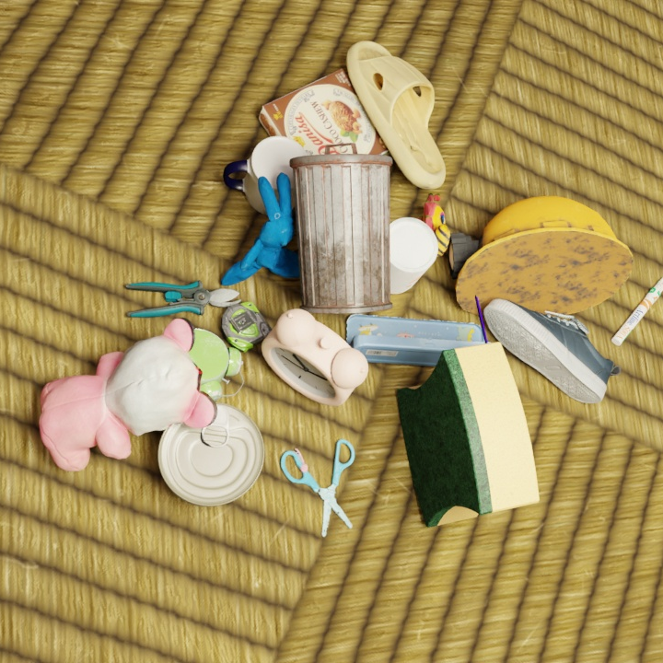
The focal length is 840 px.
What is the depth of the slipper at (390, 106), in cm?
124.3
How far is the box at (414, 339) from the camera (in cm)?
120.3
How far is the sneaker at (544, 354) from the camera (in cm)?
124.1
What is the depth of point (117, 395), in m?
0.977
